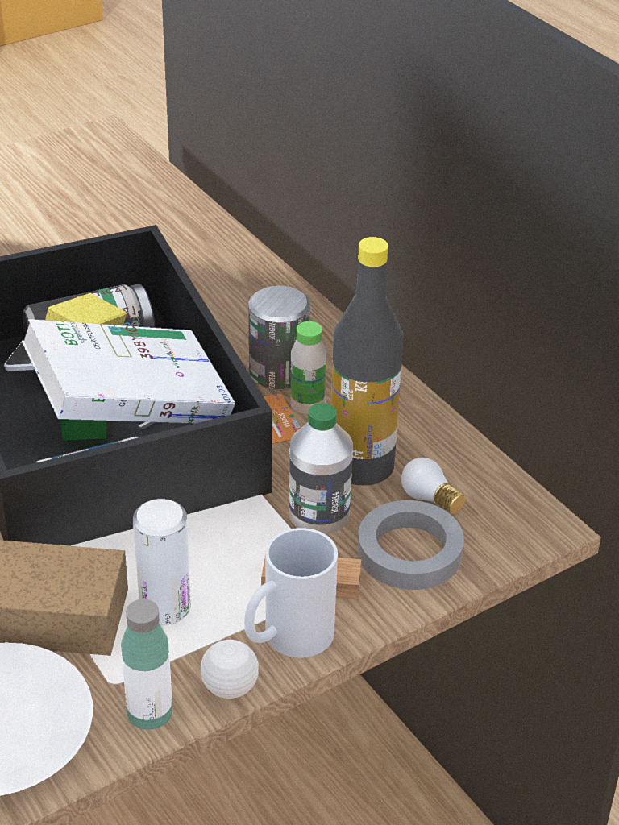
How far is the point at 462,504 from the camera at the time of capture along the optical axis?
1.679m

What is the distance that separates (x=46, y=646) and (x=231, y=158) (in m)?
1.026

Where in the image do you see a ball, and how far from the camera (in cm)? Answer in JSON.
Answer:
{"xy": [229, 669], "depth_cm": 145.0}

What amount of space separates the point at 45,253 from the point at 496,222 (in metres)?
0.553

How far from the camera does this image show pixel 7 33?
4.370 metres

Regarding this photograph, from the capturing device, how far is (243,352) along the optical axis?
191.8cm

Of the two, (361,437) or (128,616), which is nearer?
(128,616)

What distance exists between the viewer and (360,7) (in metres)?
1.887

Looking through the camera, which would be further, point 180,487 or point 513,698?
point 513,698

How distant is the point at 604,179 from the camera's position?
1.612m

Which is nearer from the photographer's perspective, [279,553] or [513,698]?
[279,553]

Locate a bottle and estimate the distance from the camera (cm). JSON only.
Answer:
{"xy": [308, 367], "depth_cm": 178.1}

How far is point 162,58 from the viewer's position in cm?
434.5

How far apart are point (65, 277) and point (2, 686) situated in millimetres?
607

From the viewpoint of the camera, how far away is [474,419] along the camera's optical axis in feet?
6.544

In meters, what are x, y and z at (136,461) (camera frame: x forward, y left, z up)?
(1.607, 0.183, -0.052)

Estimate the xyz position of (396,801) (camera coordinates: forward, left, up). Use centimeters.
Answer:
(238.4, -13.6, -61.2)

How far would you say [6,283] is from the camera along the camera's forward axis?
187.6 cm

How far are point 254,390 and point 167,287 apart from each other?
0.295 m
